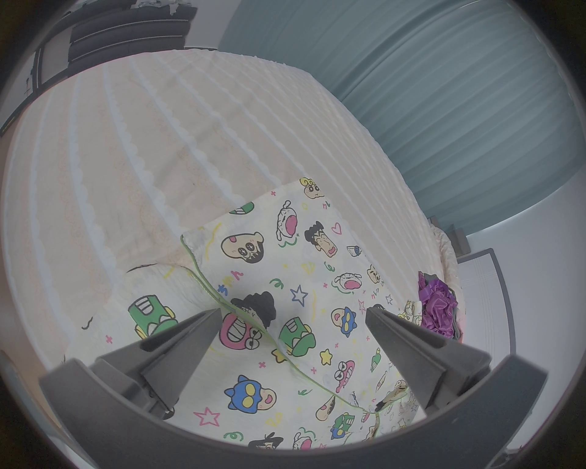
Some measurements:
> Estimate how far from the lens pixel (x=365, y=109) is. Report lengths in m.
0.964 m.
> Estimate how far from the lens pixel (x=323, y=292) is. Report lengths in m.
0.209 m.
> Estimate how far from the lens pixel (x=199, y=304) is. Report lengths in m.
0.126 m.
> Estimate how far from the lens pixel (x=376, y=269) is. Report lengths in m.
0.308 m.
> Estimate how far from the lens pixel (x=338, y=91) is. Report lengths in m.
0.962 m.
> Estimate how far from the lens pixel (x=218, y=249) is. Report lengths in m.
0.155 m.
